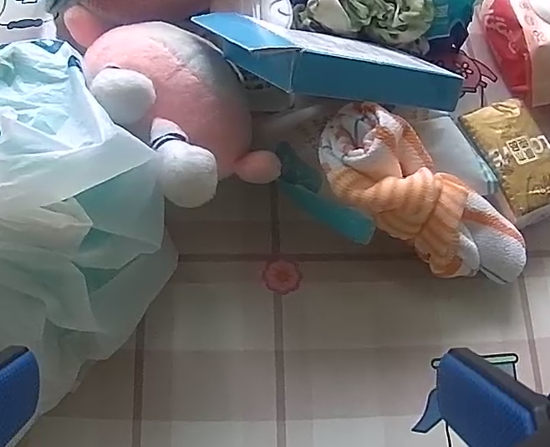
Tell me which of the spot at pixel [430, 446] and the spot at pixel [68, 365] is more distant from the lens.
the spot at pixel [430, 446]
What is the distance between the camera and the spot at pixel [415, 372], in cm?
31.7 centimeters
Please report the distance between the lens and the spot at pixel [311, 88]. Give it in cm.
27.3 centimeters
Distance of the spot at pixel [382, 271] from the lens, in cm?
34.2 centimeters
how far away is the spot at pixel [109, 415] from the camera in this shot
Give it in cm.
29.8 centimeters
